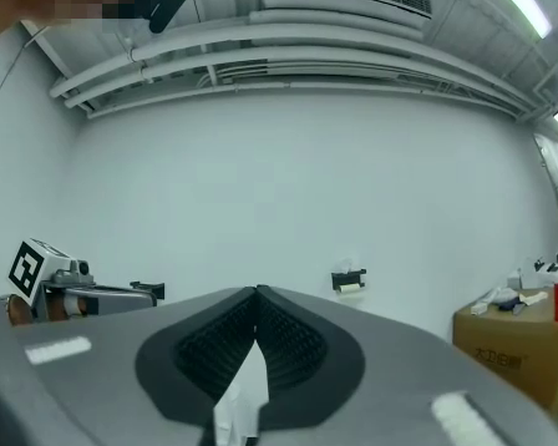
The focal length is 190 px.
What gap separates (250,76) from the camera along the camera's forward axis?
4.233ft

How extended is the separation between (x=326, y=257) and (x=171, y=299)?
97.2 cm

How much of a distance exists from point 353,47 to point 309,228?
1.437 metres

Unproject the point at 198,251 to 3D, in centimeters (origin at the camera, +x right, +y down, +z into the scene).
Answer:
(-48.7, 18.0, 108.8)

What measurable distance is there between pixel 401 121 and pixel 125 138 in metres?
2.480

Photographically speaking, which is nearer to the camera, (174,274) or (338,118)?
(174,274)

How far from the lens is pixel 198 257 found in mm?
1080

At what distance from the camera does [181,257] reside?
3.523ft

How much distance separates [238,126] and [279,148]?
0.378 meters

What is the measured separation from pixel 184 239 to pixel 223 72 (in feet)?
4.369

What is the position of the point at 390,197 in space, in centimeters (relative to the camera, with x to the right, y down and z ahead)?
(77.8, -16.2, 122.1)

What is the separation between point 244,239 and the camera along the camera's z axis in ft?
3.656

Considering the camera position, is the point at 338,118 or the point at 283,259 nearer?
the point at 283,259

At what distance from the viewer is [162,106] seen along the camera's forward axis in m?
1.315

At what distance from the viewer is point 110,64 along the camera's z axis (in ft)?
2.478

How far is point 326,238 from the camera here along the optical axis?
44.68 inches

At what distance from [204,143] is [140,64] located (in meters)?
0.850

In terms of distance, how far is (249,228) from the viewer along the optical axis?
3.706 ft

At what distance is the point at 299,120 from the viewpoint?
52.17 inches

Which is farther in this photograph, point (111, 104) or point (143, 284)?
point (111, 104)

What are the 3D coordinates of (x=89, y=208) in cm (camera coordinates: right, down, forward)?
(-154.2, -7.1, 109.6)
